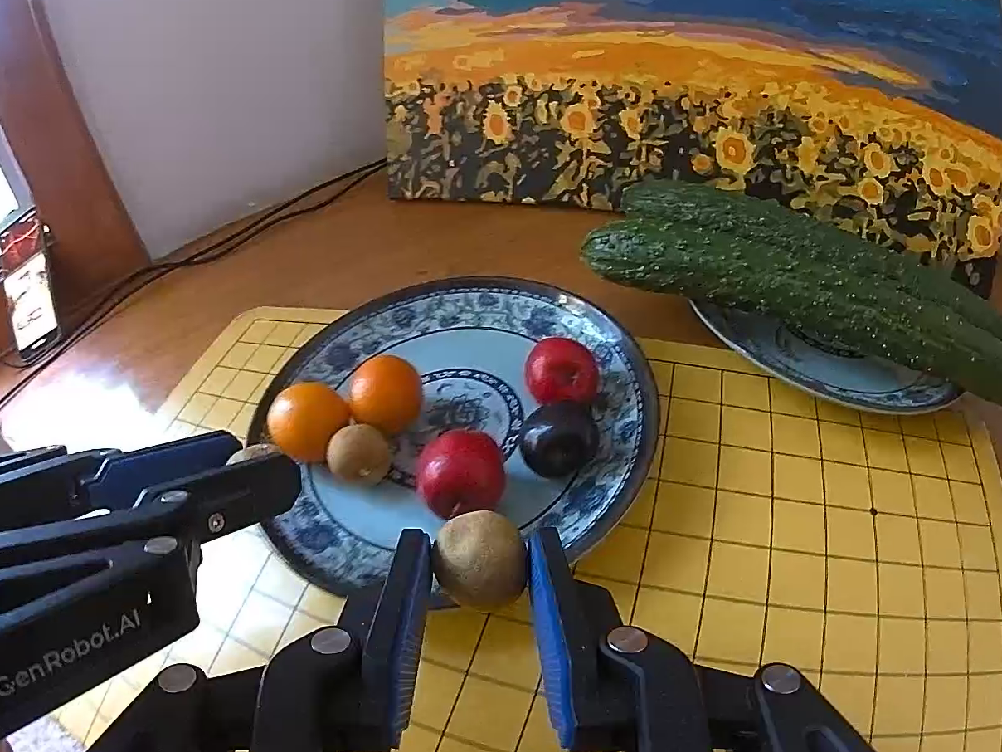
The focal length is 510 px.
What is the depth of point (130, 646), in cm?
6.8
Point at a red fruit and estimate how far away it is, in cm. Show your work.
Location: (460, 467)
Edges: (416, 476), (503, 471)
Span in the image = sqrt((503 - 416)^2 + (476 - 471)^2) = 87 px
True span ≈ 2.9 cm
Depth = focal length * true span / span in the image = 510 * 2.9 / 87 = 17.0 cm
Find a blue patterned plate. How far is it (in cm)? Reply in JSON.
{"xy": [469, 336], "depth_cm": 25.1}
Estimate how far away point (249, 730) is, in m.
0.06
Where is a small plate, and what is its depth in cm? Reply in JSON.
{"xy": [870, 384], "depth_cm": 18.8}
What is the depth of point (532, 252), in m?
0.32
